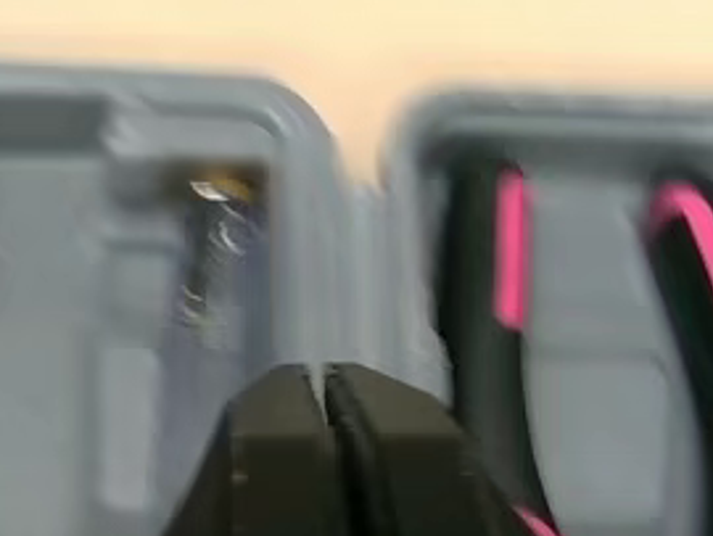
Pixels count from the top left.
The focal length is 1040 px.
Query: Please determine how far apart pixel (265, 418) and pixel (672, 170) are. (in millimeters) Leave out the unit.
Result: 115
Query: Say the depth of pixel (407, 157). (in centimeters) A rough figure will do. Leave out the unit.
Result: 16
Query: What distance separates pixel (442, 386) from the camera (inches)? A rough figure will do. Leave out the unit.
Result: 6
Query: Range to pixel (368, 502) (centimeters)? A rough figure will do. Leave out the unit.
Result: 7
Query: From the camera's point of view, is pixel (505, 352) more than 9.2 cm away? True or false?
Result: true
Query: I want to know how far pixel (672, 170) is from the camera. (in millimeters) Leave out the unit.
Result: 176
